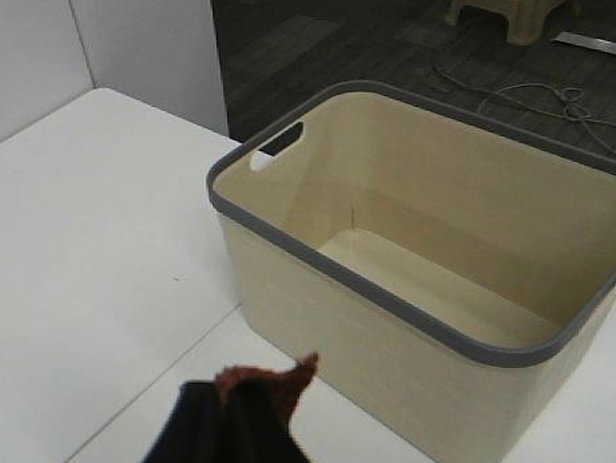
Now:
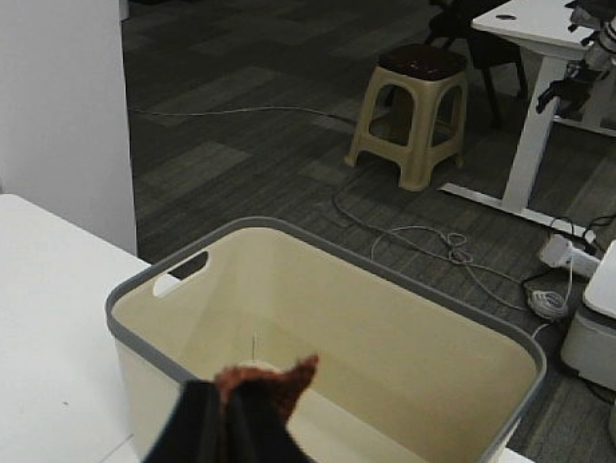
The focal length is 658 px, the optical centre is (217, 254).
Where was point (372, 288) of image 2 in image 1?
[476, 143]
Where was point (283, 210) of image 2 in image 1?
[379, 81]
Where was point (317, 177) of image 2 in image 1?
[414, 41]
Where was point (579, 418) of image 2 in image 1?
out of view
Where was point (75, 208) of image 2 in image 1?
[166, 96]
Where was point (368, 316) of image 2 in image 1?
[472, 173]
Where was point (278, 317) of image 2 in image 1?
[378, 184]
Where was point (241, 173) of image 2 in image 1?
[331, 45]
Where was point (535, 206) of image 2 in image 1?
out of view
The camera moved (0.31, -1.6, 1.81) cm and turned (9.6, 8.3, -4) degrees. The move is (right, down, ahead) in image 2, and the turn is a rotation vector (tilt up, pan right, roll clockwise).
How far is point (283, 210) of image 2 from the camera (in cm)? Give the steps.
In image 1: (379, 81)
Lens distortion: small
Corrected for the turn = (379, 81) rotated by (-9.6, -8.3, 4) degrees = (285, 206)
Shift in y = 206 - 210 = -4 px, too small to triangulate
Depth by eye ≈ 267.3 cm
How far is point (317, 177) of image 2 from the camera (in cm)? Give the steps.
In image 1: (414, 41)
Lens distortion: small
Corrected for the turn = (414, 41) rotated by (-9.6, -8.3, 4) degrees = (318, 172)
Shift in y = 172 - 177 = -5 px, too small to triangulate
Depth by eye ≈ 290.5 cm
